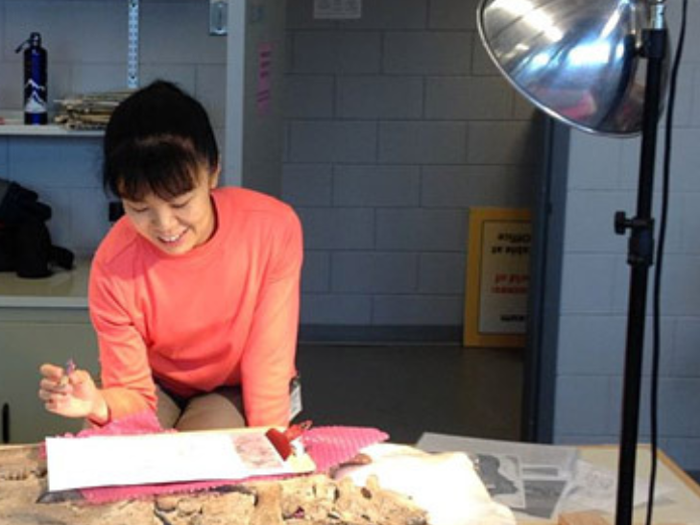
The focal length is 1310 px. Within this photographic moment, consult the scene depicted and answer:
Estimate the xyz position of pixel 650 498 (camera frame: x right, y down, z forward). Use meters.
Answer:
(0.33, 0.26, 1.50)

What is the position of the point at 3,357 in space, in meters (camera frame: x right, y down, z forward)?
(-0.96, 0.26, 3.55)

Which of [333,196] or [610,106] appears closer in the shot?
[610,106]

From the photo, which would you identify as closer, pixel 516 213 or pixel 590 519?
pixel 590 519

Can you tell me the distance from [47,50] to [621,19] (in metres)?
2.87

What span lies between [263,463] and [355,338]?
3.99m

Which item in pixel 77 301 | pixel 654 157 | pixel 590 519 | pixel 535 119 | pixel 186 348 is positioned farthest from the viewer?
pixel 535 119

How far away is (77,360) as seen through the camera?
3586 mm

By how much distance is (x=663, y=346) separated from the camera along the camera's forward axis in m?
4.11

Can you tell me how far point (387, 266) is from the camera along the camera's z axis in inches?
228

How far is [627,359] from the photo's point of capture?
1456mm

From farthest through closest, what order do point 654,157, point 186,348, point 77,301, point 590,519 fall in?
point 77,301, point 186,348, point 590,519, point 654,157

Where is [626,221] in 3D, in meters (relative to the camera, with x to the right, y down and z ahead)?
(0.28, -0.04, 1.40)

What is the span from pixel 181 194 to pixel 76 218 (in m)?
2.10

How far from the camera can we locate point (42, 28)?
395 centimetres

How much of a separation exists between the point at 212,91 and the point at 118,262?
185 cm

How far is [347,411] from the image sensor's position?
4.85 meters

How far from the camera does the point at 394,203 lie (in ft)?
18.8

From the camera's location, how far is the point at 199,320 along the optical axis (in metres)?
2.32

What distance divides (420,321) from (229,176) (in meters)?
2.63

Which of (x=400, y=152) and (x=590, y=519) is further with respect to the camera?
(x=400, y=152)

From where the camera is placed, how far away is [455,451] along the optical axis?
2100 mm

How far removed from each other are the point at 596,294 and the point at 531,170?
172cm
